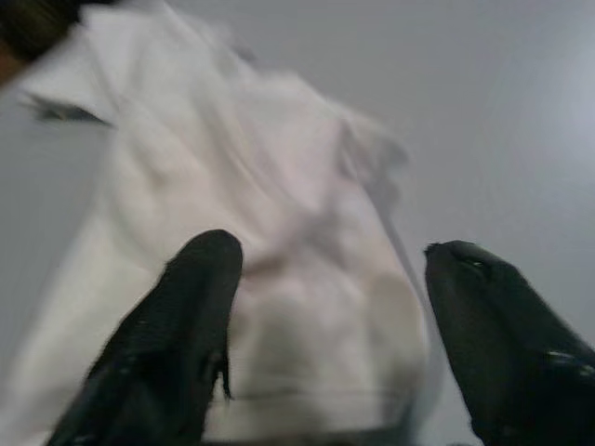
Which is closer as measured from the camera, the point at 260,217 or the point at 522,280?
the point at 522,280

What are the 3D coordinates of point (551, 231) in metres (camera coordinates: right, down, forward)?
(0.088, 0.001, 0.130)

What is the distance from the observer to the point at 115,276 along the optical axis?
15.6cm

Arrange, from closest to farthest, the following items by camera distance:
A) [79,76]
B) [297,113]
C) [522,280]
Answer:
[522,280] < [297,113] < [79,76]

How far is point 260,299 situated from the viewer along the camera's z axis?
0.123 meters

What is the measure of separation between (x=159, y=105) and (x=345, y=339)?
143 mm

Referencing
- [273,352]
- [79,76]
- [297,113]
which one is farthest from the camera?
[79,76]

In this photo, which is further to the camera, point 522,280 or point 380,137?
point 380,137

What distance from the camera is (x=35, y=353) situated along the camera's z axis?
0.465 ft

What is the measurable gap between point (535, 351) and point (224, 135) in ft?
0.433

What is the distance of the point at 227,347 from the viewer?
4.19 inches

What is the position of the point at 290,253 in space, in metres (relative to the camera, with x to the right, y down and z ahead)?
(-0.003, 0.009, 0.130)

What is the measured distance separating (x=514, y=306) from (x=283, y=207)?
0.083 meters

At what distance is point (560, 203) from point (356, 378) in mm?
96

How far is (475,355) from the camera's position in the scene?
0.075 m

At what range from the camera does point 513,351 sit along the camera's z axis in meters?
0.063

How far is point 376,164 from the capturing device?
0.549 ft

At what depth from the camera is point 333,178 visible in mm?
144

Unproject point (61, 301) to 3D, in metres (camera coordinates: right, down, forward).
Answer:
(-0.098, 0.030, 0.156)

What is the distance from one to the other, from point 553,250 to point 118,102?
11.23 inches

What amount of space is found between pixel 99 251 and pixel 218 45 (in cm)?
12.6

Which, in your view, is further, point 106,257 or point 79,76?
point 79,76

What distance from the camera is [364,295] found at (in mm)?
129
